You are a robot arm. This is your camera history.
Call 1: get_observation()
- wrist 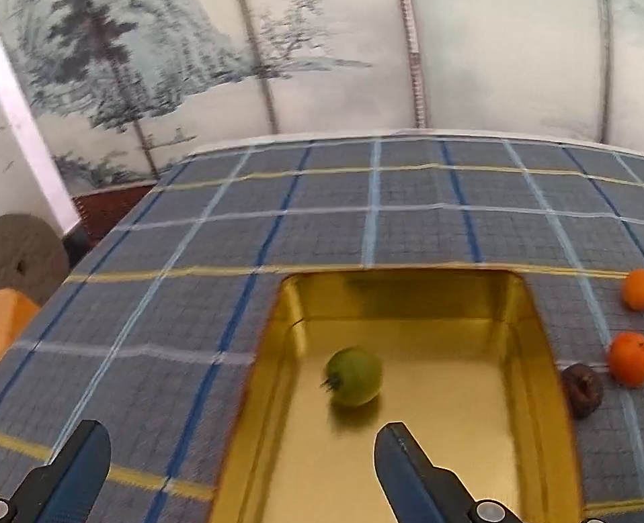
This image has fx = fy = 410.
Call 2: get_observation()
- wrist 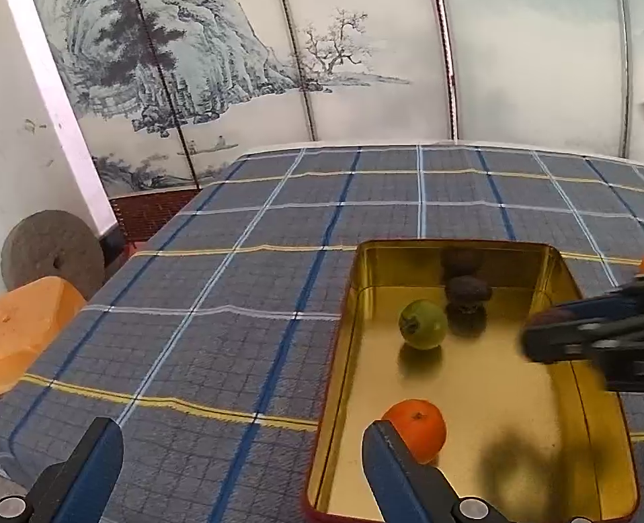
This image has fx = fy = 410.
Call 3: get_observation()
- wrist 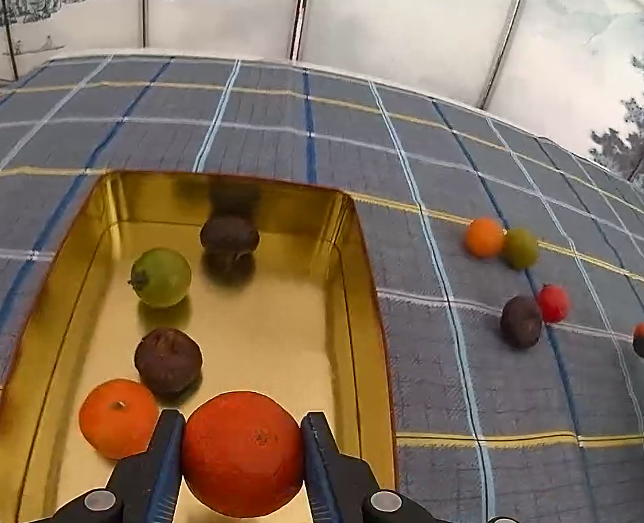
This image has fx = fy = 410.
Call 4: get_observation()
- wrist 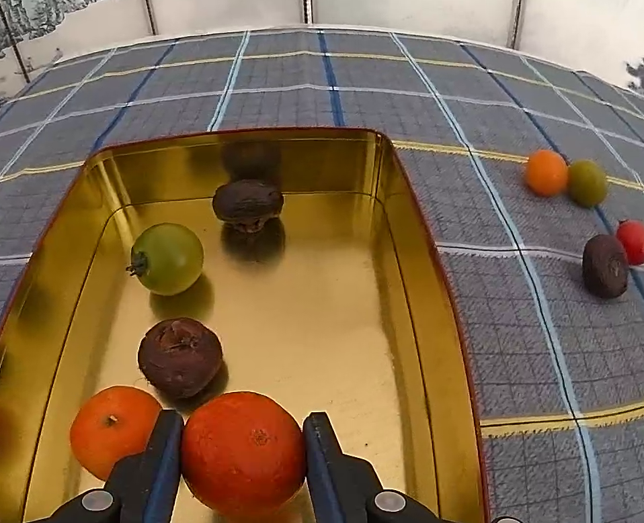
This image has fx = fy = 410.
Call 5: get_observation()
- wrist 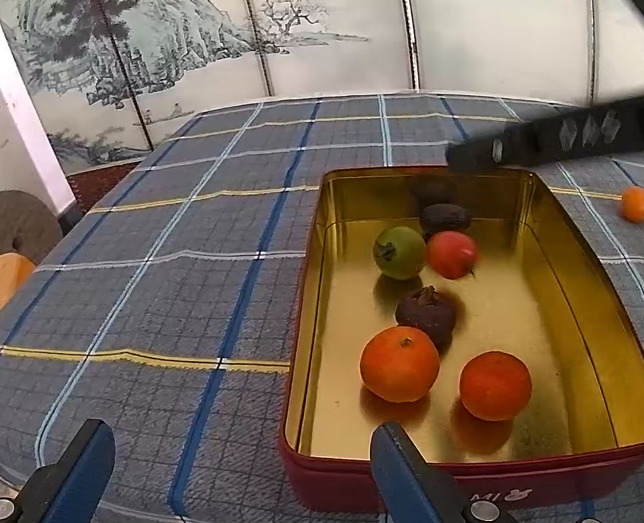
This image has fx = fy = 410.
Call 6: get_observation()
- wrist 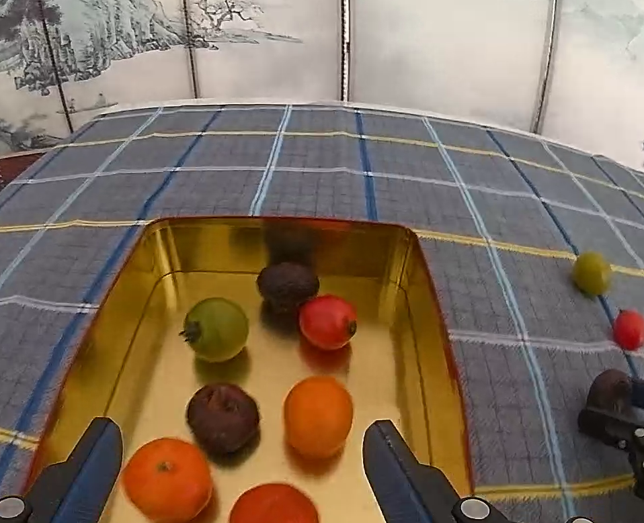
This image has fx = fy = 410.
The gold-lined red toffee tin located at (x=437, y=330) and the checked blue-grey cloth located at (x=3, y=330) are 11 inches apart.
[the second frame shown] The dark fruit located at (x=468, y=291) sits 12 inches from the camera.
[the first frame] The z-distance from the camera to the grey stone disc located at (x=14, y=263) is 49 inches.
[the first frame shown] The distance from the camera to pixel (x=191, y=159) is 27 inches.
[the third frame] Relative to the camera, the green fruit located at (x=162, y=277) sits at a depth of 9 inches.
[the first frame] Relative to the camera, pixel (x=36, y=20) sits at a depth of 40 inches.
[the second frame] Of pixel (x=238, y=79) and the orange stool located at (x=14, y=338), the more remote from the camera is pixel (x=238, y=79).
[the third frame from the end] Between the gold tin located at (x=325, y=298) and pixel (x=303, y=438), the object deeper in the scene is the gold tin located at (x=325, y=298).
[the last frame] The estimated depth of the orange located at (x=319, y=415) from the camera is 7 inches.
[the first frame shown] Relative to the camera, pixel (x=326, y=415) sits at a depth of 10 inches.
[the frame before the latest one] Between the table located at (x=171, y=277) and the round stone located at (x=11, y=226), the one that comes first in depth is the table.
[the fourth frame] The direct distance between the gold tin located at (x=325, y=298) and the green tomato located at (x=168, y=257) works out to 3 inches.
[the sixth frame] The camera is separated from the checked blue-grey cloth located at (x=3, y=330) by 9 inches.
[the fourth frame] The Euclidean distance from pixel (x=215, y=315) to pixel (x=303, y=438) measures 4 inches.
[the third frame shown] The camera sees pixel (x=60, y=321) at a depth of 8 inches.
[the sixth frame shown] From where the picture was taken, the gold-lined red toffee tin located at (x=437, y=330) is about 8 inches away.
